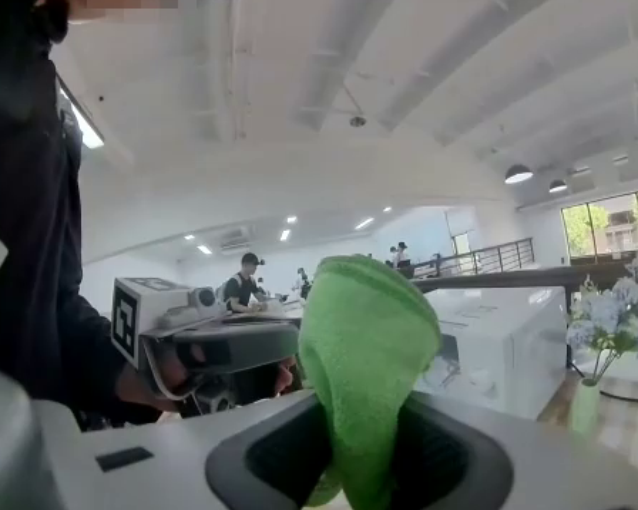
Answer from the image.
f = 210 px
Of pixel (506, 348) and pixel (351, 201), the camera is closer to pixel (506, 348).
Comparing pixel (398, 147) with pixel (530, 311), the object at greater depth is pixel (398, 147).
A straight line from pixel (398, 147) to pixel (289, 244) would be 3.00 metres long.
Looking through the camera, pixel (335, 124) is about 3.27 metres away.
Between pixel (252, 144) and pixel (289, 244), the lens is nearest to pixel (252, 144).
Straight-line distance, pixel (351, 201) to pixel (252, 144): 1.79 metres.
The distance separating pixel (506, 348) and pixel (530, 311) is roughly 0.12 metres.
